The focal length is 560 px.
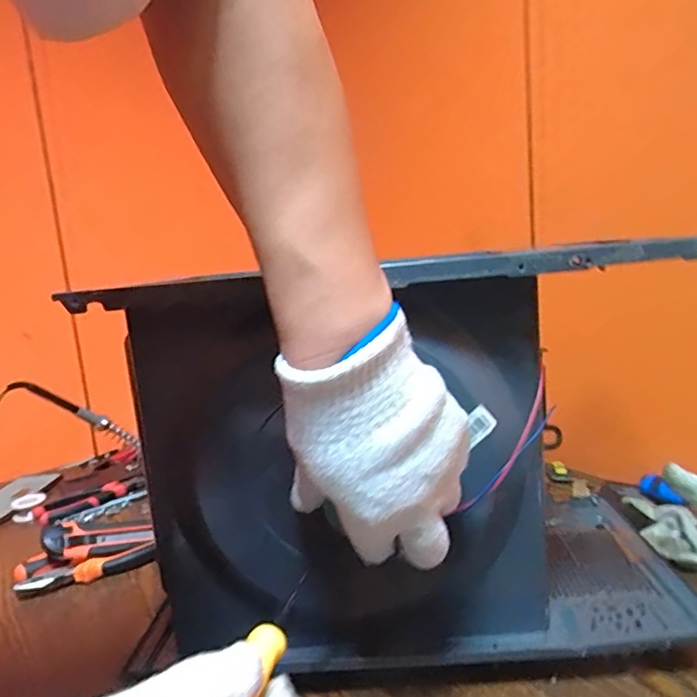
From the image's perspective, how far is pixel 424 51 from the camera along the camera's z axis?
126.2 centimetres

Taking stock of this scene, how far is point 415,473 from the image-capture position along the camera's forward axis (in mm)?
302

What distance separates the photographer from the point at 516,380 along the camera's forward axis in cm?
38.4

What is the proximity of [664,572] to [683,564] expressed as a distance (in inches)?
2.11

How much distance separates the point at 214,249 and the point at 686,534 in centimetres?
48.4

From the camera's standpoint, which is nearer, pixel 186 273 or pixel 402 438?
pixel 402 438

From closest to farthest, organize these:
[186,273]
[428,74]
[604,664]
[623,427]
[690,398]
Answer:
1. [186,273]
2. [604,664]
3. [690,398]
4. [623,427]
5. [428,74]

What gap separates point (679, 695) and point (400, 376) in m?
0.304

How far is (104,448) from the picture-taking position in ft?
3.331

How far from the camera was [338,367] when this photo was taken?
0.277 metres

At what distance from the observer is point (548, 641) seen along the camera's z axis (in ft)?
1.357

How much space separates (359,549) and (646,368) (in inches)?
15.69

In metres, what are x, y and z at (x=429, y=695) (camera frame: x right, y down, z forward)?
(0.059, 0.252, 0.406)

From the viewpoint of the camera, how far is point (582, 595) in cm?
44.8

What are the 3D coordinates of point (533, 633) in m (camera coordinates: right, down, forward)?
(0.138, 0.212, 0.415)

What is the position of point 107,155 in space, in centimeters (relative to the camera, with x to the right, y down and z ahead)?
(-14.6, -11.7, 34.9)

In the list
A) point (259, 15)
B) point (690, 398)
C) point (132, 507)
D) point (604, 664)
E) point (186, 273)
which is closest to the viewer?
point (259, 15)

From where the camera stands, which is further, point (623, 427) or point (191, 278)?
point (623, 427)

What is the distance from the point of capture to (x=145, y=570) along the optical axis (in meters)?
0.615

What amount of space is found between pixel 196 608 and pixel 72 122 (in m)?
0.352

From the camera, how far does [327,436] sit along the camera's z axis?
11.64 inches

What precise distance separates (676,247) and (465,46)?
91.9 centimetres

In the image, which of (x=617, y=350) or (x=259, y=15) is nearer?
(x=259, y=15)
